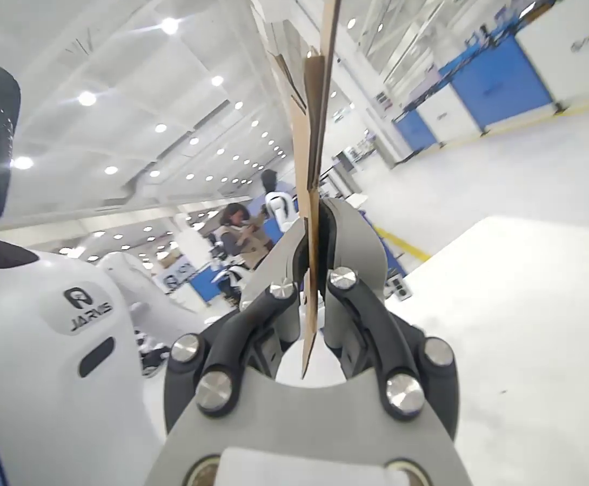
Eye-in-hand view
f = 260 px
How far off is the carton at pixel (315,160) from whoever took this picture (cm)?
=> In this image, the depth of the carton at pixel (315,160) is roughly 9 cm.
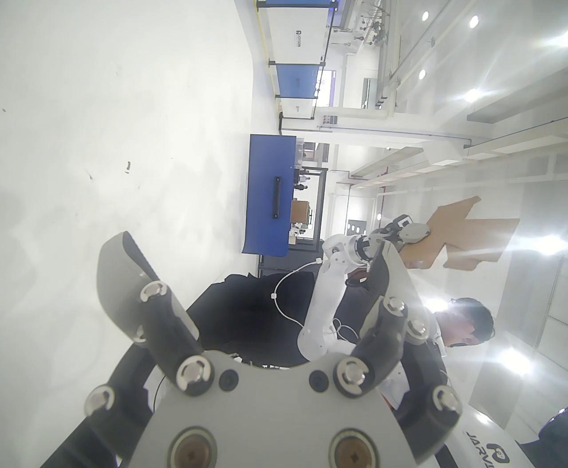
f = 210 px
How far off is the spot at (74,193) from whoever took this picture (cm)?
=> In this image, the depth of the spot at (74,193) is roughly 15 cm.
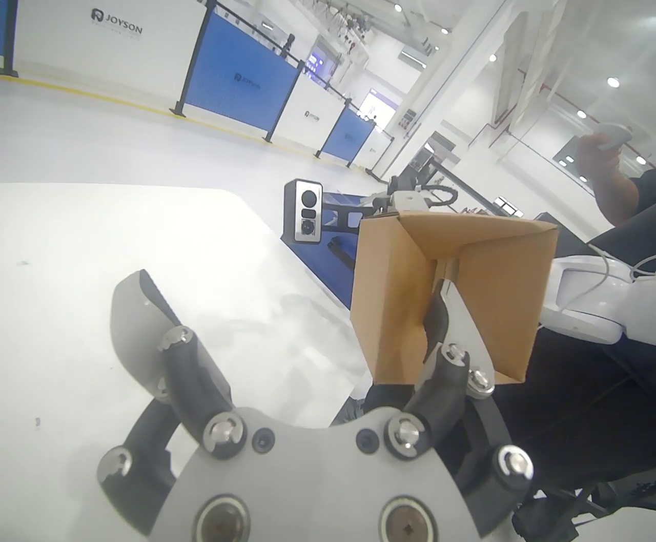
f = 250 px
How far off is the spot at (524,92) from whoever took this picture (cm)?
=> In this image, the depth of the spot at (524,92) is roughly 498 cm.
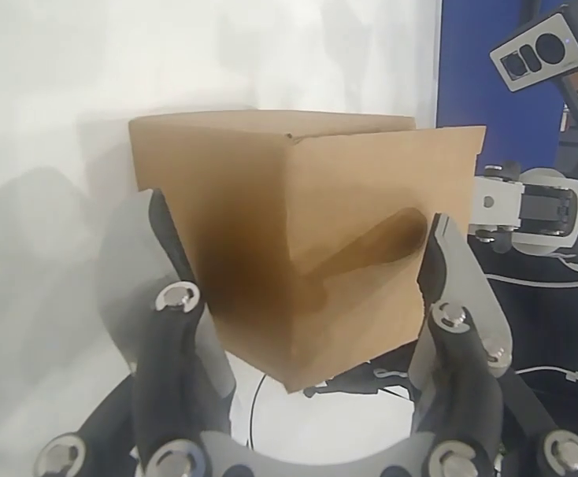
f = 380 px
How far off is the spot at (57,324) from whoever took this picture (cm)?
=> In this image, the depth of the spot at (57,324) is roughly 14 cm.
